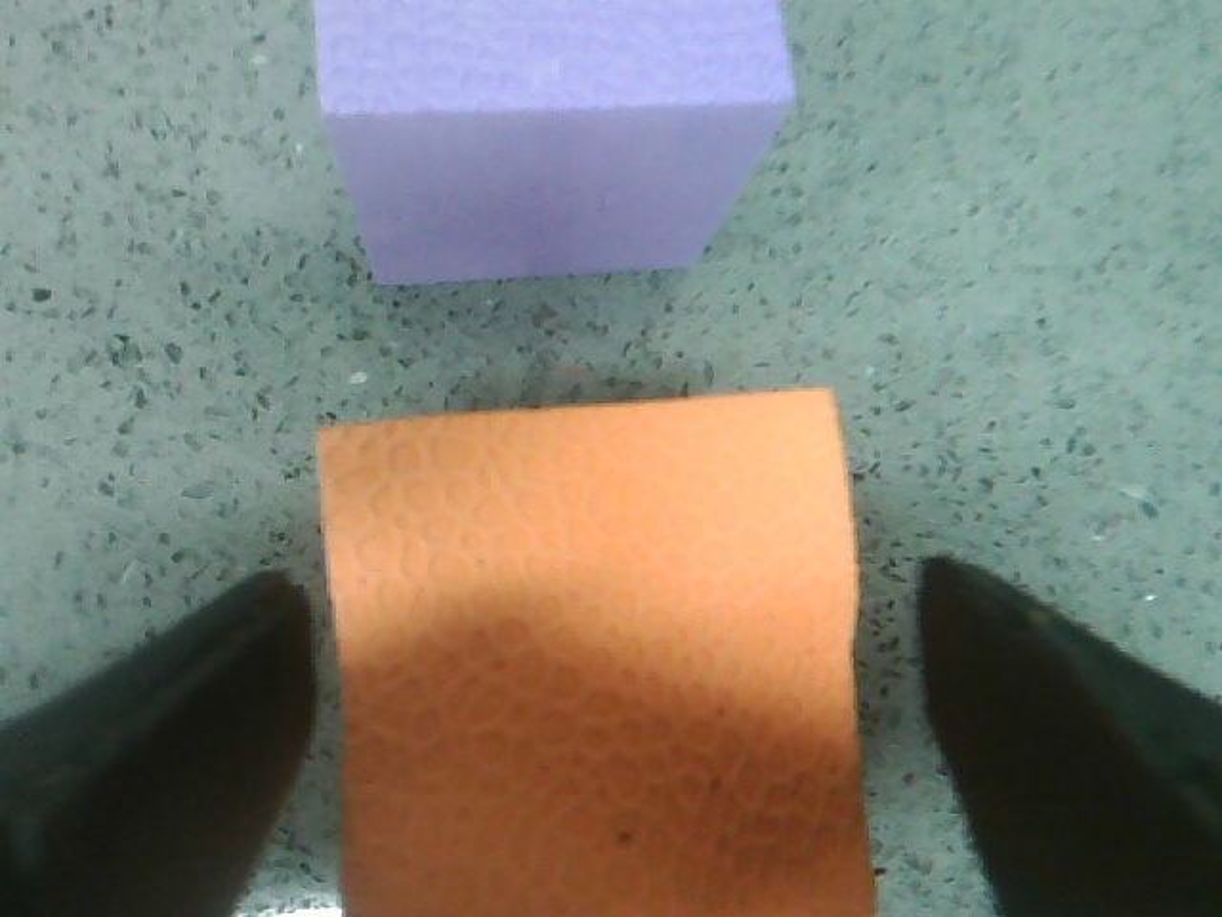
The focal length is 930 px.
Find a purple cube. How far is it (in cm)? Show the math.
Position in the image: (520, 138)
Opposite edges: (335, 142), (770, 142)
Apparent size = 770 − 335 = 435 px
Actual size ≈ 5.9 cm
Depth = focal length × actual size ÷ apparent size = 930 × 5.9 ÷ 435 = 12.6 cm
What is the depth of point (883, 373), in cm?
18.0
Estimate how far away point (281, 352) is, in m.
0.166
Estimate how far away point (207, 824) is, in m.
0.082
